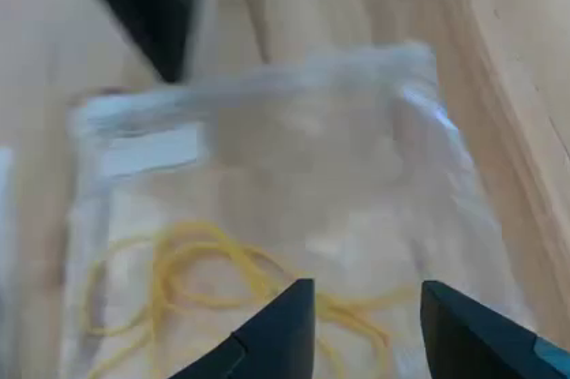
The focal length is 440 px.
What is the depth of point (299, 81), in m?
0.20
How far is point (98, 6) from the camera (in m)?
0.23
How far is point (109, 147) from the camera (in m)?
0.19
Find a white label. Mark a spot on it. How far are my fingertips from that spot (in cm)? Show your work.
Where the fingertips would meet: at (371, 303), depth ≈ 11.0 cm
White label: at (165, 149), depth ≈ 18.9 cm
Forward = object depth - fingertip depth = 18.9 - 11.0 = 7.9 cm
Right of the fingertips ≈ -8.1 cm
Down from the fingertips ≈ -5.2 cm
Total distance = sqrt(forward^2 + right^2 + down^2) = sqrt(7.9^2 + (-8.1)^2 + (-5.2)^2) = 12.5 cm
